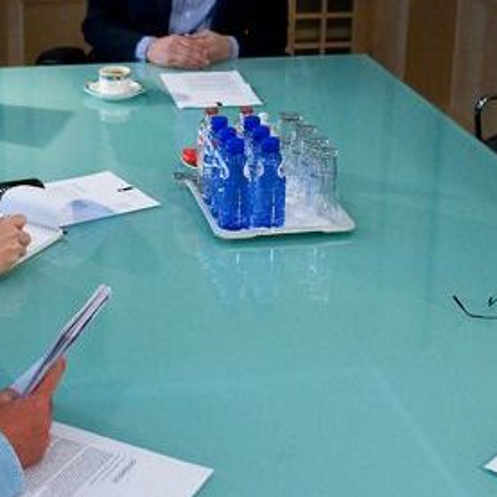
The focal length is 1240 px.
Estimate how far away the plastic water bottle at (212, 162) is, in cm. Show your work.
Endpoints: (219, 110), (205, 199)
Actual size ≈ 16.5 cm
Apparent size = √((219 − 205)² + (199 − 110)²) = 90 px
Distance from the camera = focal length × actual size ÷ apparent size = 1240 × 16.5 ÷ 90 = 227.3 cm
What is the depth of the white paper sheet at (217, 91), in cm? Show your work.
Endpoints: (159, 73), (262, 103)
Actual size ≈ 26.3 cm
Apparent size = √((262 − 159)² + (103 − 73)²) = 107 px
Distance from the camera = focal length × actual size ÷ apparent size = 1240 × 26.3 ÷ 107 = 304.8 cm
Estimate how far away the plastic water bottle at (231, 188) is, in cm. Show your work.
Endpoints: (231, 135), (231, 230)
Actual size ≈ 16.5 cm
Apparent size = 230 − 135 = 95 px
Distance from the camera = focal length × actual size ÷ apparent size = 1240 × 16.5 ÷ 95 = 215.4 cm
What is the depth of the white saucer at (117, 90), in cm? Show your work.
Endpoints: (85, 90), (143, 90)
Actual size ≈ 14.2 cm
Apparent size = 143 − 85 = 58 px
Distance from the camera = focal length × actual size ÷ apparent size = 1240 × 14.2 ÷ 58 = 303.6 cm
